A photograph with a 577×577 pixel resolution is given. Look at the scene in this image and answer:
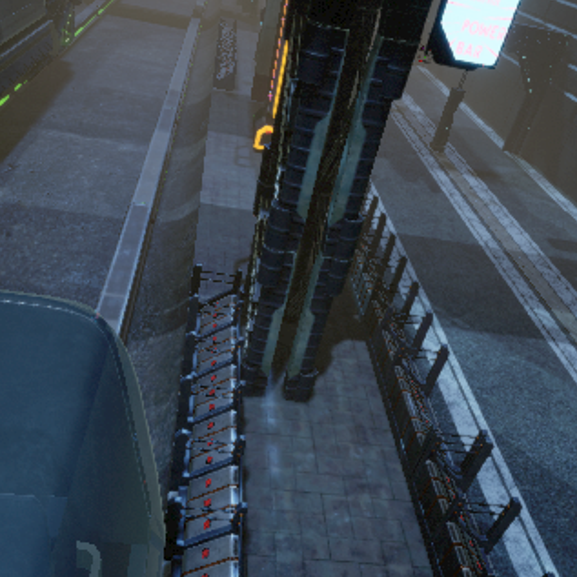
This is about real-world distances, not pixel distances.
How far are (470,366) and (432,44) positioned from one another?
7330 millimetres

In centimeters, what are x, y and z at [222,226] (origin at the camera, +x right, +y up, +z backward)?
(-187, 157, -1672)

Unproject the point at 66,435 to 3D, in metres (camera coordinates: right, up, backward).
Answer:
(-1.77, -1.18, -4.40)

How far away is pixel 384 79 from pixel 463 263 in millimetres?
10674

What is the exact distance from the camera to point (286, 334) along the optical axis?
12.8 metres

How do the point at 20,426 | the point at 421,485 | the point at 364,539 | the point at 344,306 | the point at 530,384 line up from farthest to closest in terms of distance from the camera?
the point at 344,306
the point at 530,384
the point at 421,485
the point at 364,539
the point at 20,426

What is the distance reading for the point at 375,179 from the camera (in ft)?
74.4

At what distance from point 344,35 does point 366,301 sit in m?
6.82

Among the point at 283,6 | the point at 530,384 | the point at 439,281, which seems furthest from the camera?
the point at 283,6

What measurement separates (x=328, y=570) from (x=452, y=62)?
699 centimetres

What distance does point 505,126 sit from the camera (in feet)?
105

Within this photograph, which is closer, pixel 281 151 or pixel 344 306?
pixel 281 151

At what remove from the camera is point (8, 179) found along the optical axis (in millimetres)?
19095

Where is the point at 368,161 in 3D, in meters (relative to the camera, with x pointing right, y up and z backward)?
(1.09, 1.68, -8.67)

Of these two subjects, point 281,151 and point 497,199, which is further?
point 497,199

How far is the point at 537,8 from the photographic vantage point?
30.7 metres

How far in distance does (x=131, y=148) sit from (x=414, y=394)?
17.3 metres

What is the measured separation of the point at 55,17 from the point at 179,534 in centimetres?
2577

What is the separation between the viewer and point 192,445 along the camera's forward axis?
899 cm

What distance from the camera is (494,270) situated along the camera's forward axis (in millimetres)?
17863

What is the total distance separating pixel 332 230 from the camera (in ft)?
29.9

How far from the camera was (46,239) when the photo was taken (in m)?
16.3
